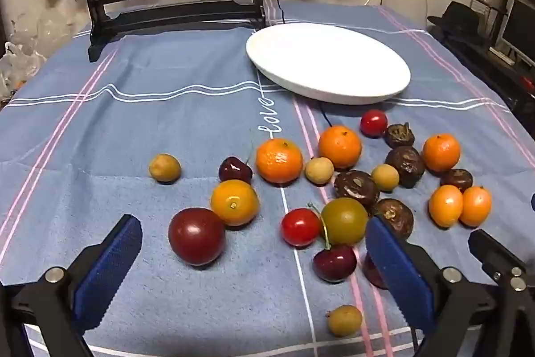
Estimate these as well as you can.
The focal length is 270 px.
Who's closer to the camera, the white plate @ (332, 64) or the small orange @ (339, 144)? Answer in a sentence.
Measured from the camera, the closer of the white plate @ (332, 64) and the small orange @ (339, 144) is the small orange.
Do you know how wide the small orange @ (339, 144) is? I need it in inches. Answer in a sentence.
The width of the small orange @ (339, 144) is 1.7 inches.
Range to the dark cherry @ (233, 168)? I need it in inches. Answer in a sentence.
From the viewpoint of this photo, the dark cherry @ (233, 168) is 9.1 inches away.
